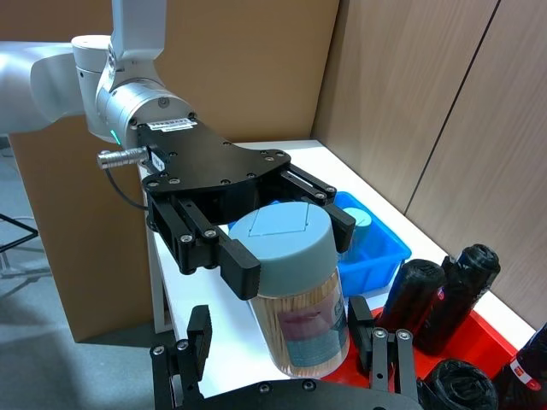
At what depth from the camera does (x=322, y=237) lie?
139mm

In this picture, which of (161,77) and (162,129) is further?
(161,77)

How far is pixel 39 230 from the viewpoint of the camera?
776 millimetres

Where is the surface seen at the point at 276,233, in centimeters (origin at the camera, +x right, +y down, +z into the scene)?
(0.2, 1.2, 14.8)

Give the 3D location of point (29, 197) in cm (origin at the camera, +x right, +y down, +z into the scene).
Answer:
(-52.6, -1.7, 72.4)

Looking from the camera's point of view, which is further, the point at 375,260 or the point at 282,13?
the point at 282,13

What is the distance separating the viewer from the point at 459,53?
0.556 metres

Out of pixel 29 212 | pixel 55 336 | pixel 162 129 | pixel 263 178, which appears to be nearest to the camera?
pixel 263 178

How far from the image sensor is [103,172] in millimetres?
757

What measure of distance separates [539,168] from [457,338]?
10.51 inches

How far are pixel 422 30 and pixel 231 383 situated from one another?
0.656m

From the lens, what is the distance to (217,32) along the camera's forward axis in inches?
28.25

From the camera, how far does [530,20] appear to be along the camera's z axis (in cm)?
46.1

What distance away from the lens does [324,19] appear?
0.795 meters

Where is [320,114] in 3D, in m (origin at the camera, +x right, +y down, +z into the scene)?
(0.136, -0.254, 0.933)

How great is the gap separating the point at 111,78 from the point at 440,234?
1.975 feet

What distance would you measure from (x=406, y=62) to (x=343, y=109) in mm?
215

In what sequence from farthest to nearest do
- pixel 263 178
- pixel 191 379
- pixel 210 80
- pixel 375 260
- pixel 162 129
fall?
pixel 210 80, pixel 375 260, pixel 162 129, pixel 263 178, pixel 191 379

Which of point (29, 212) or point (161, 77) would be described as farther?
point (29, 212)

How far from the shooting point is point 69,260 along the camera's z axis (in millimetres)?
856

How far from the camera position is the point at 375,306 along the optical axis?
19.41 inches

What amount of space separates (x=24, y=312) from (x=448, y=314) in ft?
4.191

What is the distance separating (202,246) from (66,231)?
0.812 meters
